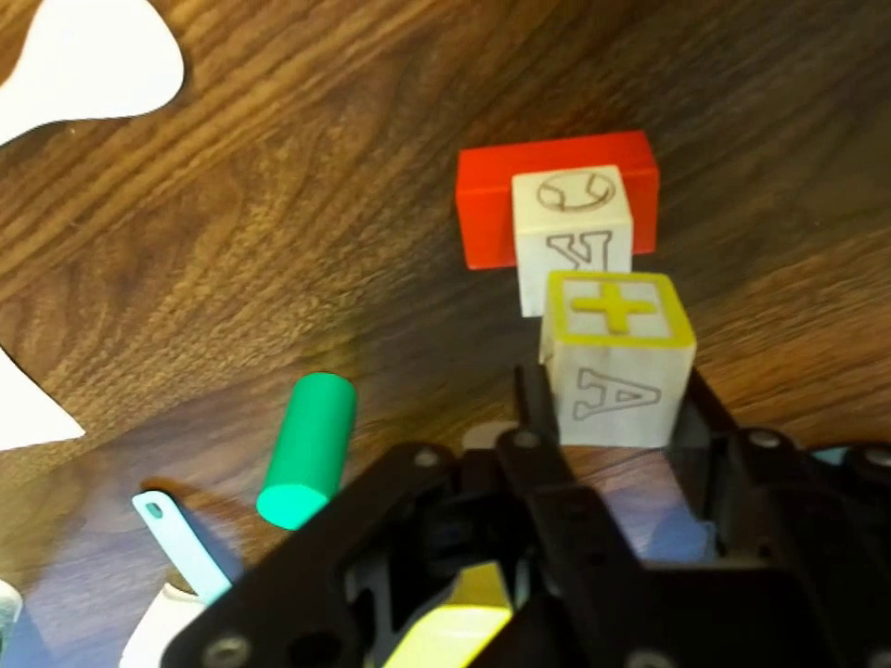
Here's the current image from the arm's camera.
1. For a 4 cm opening, is the green cylinder narrow enough?
yes
2. what length is the green cylinder
Use centimeters. Digits only.
7
3. From this vantage point, how far off is the orange block at (493, 163)? Use centimeters. Digits only.
21
